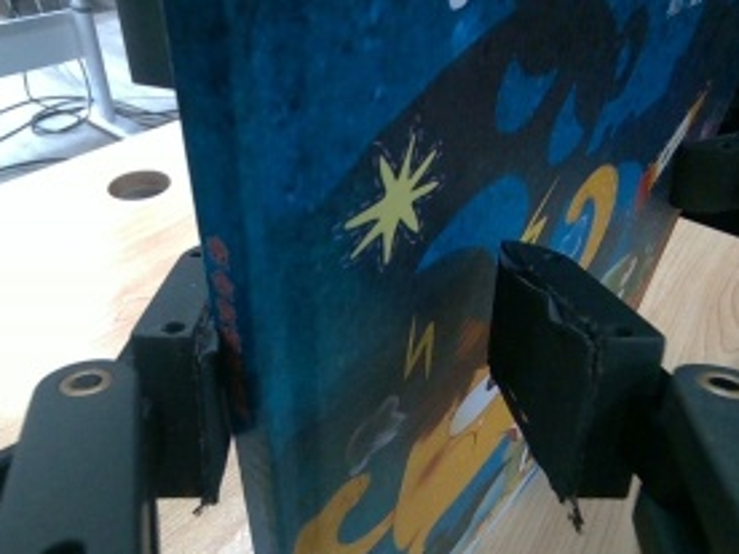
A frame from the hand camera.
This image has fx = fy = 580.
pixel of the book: (370,135)
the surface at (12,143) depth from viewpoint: 190cm.
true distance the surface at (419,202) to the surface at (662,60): 9cm.
